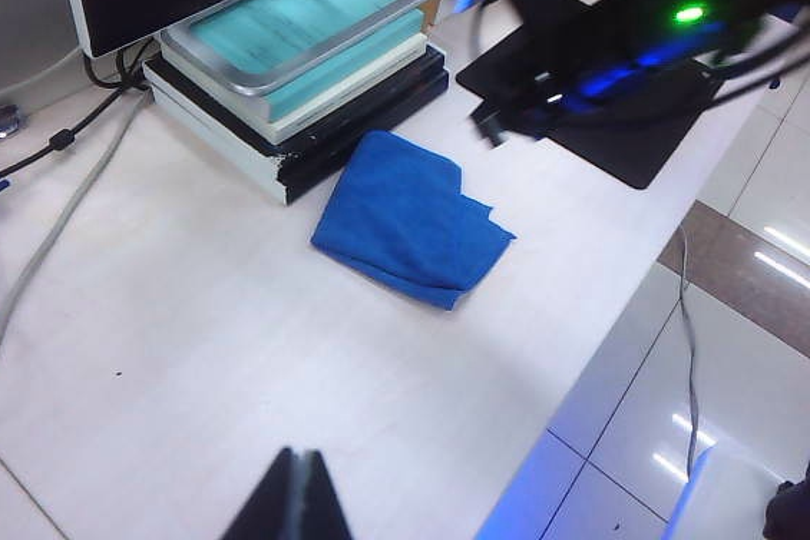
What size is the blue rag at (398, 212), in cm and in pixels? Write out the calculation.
Physical size: about 17.9 cm
Endpoints: (338, 182), (495, 262)
Size in pixels = sqrt((495 - 338)^2 + (262 - 182)^2) = 176 px
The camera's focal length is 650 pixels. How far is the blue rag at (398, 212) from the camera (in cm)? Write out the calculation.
Distance from the camera = focal length * physical size / size in pixels = 650 * 17.9 / 176 = 66.1 cm
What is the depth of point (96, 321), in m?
0.559
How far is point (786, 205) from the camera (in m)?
1.937
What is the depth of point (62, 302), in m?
0.566
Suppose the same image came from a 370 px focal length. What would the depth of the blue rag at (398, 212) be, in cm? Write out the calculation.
Distance from the camera = focal length * physical size / size in pixels = 370 * 17.9 / 176 = 37.6 cm
